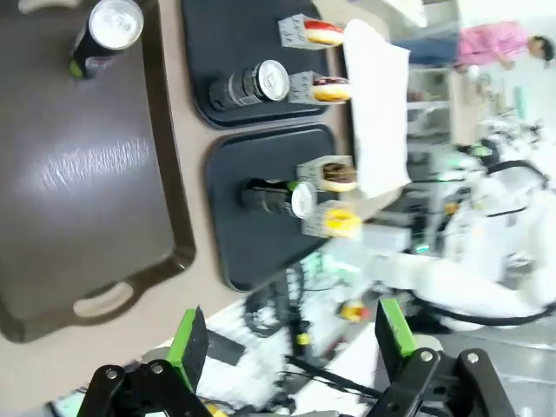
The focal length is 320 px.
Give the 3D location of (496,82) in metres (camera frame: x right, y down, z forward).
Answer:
(2.565, -1.522, 2.848)

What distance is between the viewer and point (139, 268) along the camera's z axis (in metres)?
0.385

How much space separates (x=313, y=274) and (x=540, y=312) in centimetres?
69.5

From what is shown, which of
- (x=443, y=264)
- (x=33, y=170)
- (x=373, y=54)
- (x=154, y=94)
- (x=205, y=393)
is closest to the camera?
(x=33, y=170)

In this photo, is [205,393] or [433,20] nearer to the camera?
[205,393]

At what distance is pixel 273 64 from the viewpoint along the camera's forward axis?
361 millimetres

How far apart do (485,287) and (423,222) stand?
79.11 inches

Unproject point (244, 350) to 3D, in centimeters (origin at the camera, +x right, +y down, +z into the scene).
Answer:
(-8.7, 35.9, 76.6)

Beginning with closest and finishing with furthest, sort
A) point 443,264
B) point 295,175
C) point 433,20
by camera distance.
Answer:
point 295,175, point 443,264, point 433,20

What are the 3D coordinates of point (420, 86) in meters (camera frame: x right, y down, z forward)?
(1.355, -1.196, 2.619)

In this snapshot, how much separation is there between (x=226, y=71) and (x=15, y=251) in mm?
383

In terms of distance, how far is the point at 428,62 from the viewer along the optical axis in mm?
2078

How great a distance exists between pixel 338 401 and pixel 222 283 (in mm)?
906

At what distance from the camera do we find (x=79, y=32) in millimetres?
278

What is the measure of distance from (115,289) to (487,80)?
3816 millimetres

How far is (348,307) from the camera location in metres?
1.146

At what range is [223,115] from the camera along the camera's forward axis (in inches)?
17.90

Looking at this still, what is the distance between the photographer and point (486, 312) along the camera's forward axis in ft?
2.255

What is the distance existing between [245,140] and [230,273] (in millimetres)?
217

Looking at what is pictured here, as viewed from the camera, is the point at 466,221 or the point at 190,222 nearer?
the point at 190,222

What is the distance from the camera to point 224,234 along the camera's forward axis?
0.487 m

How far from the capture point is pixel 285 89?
0.380 m

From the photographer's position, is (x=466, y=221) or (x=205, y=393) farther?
(x=466, y=221)
